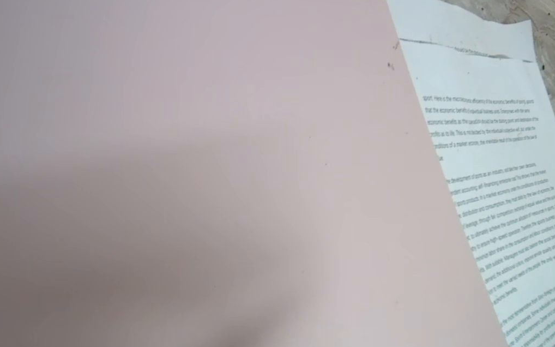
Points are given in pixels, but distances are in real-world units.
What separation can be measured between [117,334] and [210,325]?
0.084 ft

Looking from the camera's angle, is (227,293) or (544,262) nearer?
(227,293)

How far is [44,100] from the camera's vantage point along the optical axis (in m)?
0.101

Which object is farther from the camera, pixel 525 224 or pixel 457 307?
pixel 525 224

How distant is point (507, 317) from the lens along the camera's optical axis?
0.207 m

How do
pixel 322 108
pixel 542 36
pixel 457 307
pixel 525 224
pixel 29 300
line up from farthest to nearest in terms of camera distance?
pixel 542 36
pixel 525 224
pixel 457 307
pixel 322 108
pixel 29 300

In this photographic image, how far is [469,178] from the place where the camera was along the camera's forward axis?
217mm

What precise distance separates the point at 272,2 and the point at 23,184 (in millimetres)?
111

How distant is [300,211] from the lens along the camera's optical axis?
138 mm

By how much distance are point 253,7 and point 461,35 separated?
173mm

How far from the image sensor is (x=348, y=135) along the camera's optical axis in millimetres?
163

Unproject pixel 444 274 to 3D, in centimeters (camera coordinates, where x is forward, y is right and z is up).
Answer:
(18.0, 8.5, -4.8)

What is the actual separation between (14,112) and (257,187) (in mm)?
70

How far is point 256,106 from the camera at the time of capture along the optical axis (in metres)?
0.139

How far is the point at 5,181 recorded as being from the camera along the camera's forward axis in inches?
3.58

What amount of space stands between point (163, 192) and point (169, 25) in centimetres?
5.4

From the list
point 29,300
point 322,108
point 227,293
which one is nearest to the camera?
point 29,300

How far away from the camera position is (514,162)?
25.9 cm

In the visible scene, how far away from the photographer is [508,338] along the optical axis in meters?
0.202

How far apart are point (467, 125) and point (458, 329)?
0.391ft

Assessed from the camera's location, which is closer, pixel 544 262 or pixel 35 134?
pixel 35 134

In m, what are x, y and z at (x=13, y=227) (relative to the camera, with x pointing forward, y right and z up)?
(0.089, -0.063, -0.013)

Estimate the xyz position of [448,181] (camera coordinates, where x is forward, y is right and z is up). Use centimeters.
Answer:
(20.2, 9.6, -0.5)
